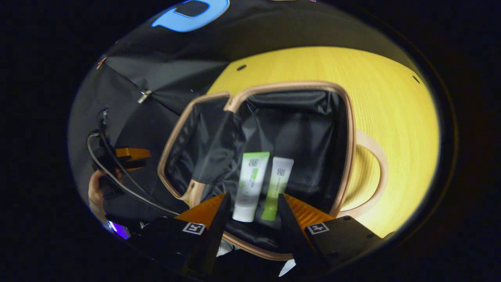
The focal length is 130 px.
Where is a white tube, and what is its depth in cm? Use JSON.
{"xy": [255, 159], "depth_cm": 22.8}
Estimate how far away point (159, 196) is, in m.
0.646
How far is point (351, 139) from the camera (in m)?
0.119
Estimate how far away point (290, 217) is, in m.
0.090
